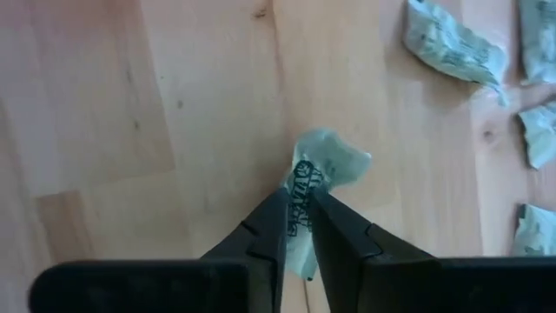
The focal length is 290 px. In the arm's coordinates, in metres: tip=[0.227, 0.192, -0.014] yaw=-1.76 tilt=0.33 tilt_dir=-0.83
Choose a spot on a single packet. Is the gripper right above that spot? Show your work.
Single packet: pixel (328, 163)
Going straight down, the gripper lands at: (303, 203)
Offset right in the image ≈ 0.008 m
Offset up in the image ≈ 0.016 m
Image right, in the arm's axes = (cos(yaw), sin(yaw)) = (cos(-1.76), sin(-1.76)) = (-0.188, -0.982)
Image up, in the arm's axes = (-sin(yaw), cos(yaw)) = (0.982, -0.188)
Move = offset right × image right + offset up × image up = 0.008 × (-0.188, -0.982) + 0.016 × (0.982, -0.188) = (0.014, -0.011) m
Goal = tip + move = (0.227, 0.192) + (0.014, -0.011) = (0.241, 0.181) m
Distance to move = √(0.014² + (-0.011)²) = 0.018 m
Lined up (within 0.02 m)? 0.018 < 0.02, so yes
